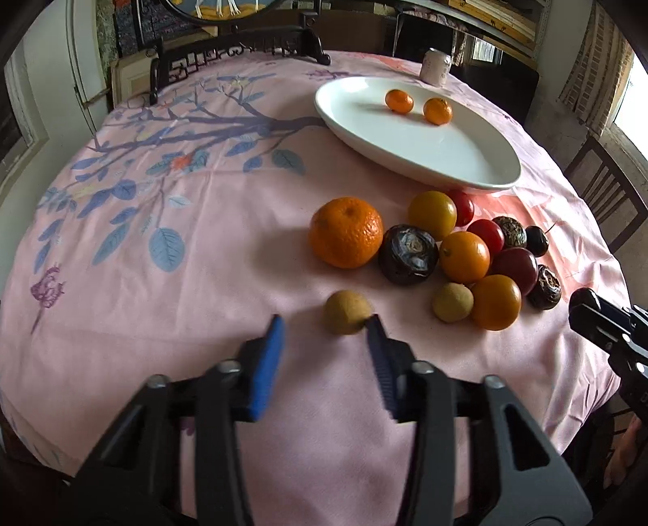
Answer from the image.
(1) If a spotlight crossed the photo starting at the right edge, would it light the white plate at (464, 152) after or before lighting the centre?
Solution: before
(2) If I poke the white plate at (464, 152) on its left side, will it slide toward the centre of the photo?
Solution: no
